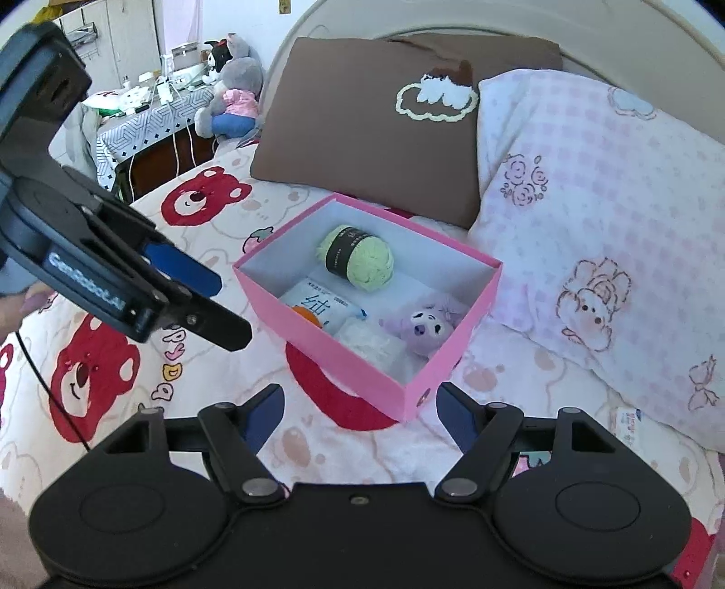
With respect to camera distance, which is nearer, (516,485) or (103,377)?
(516,485)

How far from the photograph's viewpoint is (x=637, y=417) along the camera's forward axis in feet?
1.007

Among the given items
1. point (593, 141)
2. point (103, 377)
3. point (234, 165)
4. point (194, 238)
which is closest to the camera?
point (593, 141)

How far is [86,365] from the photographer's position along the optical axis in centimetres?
43.2

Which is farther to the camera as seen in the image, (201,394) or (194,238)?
(194,238)

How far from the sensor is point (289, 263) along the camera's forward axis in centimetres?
49.3

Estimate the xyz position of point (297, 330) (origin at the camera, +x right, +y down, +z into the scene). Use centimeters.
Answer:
(-7.3, 1.9, 39.9)

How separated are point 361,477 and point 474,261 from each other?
0.943ft

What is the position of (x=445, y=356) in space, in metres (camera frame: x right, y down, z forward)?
(0.089, 0.043, 0.337)

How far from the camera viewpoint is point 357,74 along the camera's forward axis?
53.6 centimetres

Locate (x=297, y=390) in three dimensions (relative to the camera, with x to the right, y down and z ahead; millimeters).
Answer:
(-77, 94, 410)

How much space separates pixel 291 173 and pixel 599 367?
26.68 inches

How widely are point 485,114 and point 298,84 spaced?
455 millimetres

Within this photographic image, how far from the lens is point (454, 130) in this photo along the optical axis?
449 millimetres

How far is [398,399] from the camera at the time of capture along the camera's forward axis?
31.9 cm

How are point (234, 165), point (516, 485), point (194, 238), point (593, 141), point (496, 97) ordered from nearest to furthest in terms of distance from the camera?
point (516, 485)
point (593, 141)
point (496, 97)
point (194, 238)
point (234, 165)

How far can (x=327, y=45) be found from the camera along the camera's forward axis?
579 mm

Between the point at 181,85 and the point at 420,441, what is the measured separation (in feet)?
5.125

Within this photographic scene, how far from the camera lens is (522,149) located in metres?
0.360

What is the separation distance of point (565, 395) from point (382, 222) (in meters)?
0.342

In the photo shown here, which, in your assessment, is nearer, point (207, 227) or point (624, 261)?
point (624, 261)

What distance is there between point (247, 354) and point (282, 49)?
88.2 centimetres

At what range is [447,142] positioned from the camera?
1.522 feet
